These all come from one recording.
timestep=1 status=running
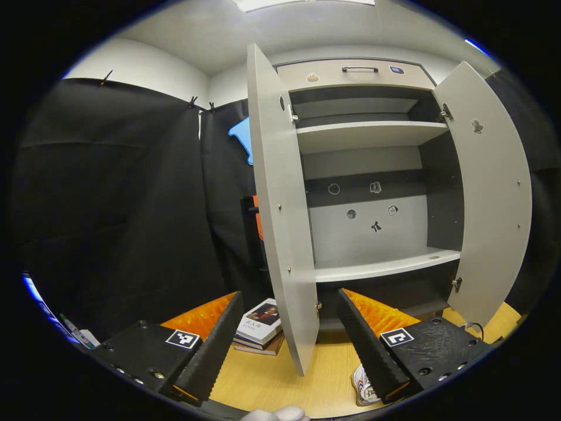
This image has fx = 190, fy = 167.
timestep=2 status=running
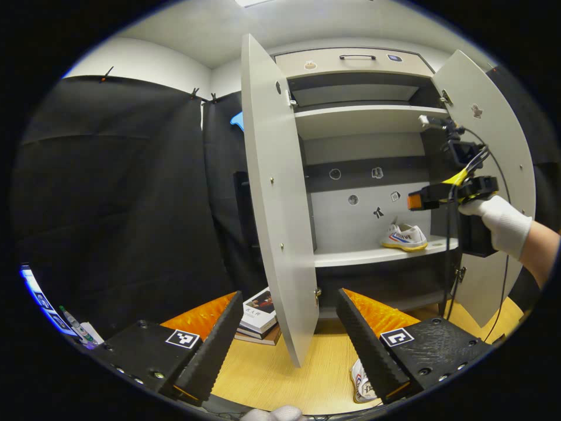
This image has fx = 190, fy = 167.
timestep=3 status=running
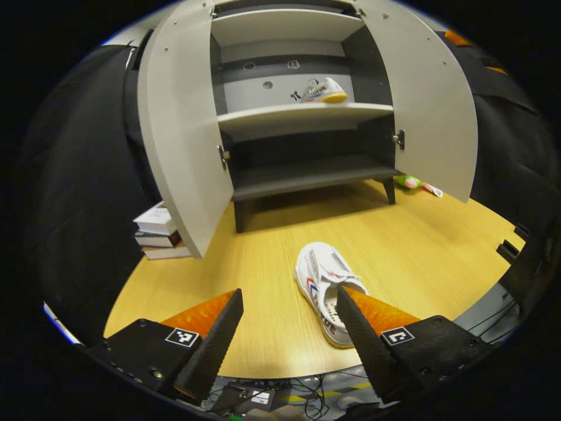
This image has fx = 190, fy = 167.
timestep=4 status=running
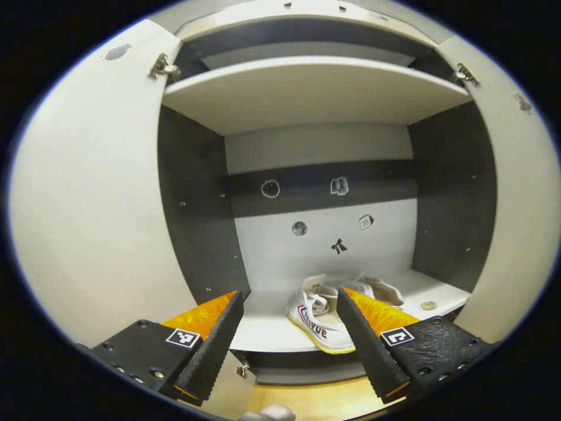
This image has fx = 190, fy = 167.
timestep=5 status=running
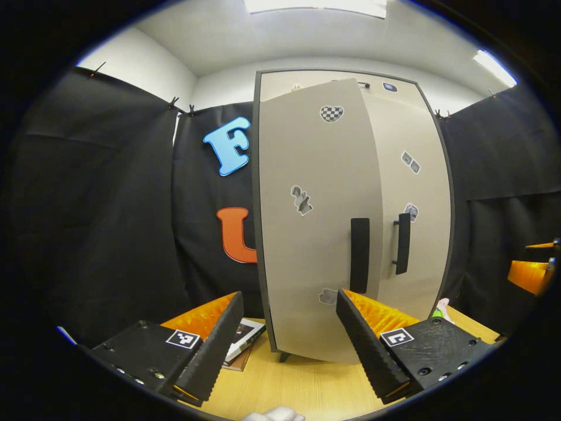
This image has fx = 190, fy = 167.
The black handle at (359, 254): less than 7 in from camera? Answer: No
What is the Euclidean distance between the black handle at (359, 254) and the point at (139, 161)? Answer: 38.0 in
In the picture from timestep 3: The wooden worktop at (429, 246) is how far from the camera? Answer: 12.3 in
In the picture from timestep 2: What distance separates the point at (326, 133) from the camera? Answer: 21.9 in
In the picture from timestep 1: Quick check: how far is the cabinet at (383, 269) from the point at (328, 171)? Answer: 16.0 in
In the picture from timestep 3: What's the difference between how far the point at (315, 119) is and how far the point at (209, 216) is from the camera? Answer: 8.0 in
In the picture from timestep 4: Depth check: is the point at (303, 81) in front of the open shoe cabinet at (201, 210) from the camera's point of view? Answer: Yes
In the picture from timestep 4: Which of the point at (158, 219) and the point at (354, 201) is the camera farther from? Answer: The point at (354, 201)
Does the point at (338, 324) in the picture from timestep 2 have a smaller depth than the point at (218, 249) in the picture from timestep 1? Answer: Yes
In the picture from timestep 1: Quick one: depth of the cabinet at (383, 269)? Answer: 16.0 in
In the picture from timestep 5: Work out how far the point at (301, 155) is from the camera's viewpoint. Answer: 14.2 in
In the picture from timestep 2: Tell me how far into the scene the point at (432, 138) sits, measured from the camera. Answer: 16.8 in
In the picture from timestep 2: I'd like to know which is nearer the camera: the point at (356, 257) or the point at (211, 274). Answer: The point at (356, 257)
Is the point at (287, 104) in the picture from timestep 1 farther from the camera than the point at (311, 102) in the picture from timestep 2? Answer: No
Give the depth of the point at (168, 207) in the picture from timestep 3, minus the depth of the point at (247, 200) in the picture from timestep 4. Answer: -10.5 in
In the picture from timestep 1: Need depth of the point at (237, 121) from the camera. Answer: 36.5 in
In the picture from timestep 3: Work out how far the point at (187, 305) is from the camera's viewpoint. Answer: 11.4 in
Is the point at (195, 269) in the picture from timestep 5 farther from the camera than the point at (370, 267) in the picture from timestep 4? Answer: Yes
